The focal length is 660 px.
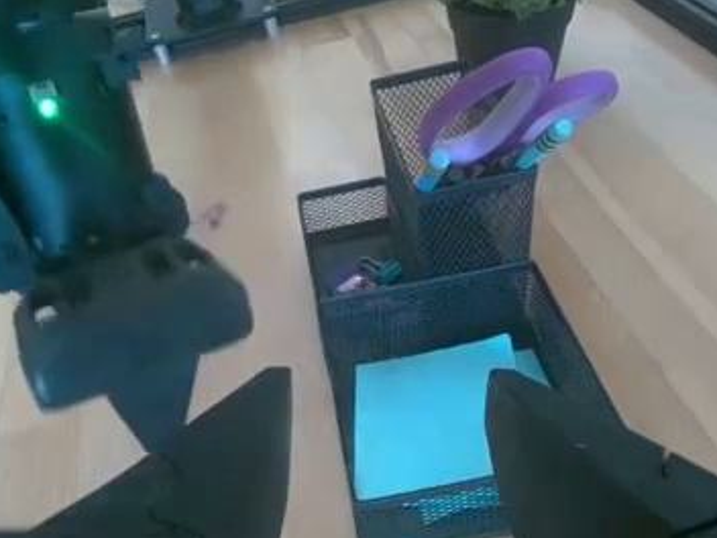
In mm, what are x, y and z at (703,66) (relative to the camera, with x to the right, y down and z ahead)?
(252, -148, 497)

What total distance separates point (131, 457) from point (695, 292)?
11.62 inches

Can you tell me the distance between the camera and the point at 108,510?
0.060 meters

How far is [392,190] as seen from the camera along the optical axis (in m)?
0.358

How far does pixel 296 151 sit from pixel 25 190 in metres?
0.311

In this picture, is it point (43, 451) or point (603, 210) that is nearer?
point (43, 451)

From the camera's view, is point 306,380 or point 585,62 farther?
point 585,62

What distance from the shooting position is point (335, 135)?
497 mm

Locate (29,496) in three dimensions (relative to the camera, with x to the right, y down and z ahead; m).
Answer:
(-0.156, 0.107, 0.302)

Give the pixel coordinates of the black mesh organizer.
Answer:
[443,341]

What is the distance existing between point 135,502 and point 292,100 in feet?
1.670

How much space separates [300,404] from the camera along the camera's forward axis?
12.72 inches

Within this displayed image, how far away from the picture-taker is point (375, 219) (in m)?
0.396

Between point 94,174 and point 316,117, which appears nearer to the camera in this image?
point 94,174

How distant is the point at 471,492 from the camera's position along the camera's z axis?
247 millimetres

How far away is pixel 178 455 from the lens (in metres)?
0.071

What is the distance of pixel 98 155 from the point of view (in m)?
0.195

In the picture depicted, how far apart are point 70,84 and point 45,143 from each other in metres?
0.018
